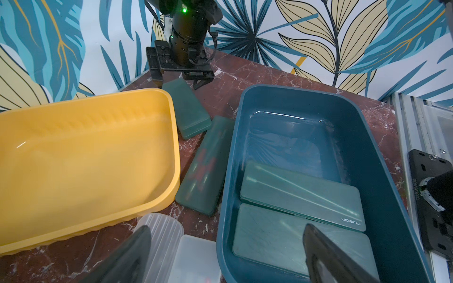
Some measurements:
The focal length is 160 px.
In the frame, the yellow tray at (90, 166) relative to the blue storage box at (302, 131) is on the left.
In image terms, the vertical direction the teal storage box at (324, 201) must move to reach the blue storage box at (302, 131) is up.
Horizontal direction the teal storage box at (324, 201) must be moved in the image to align with the gripper: left.
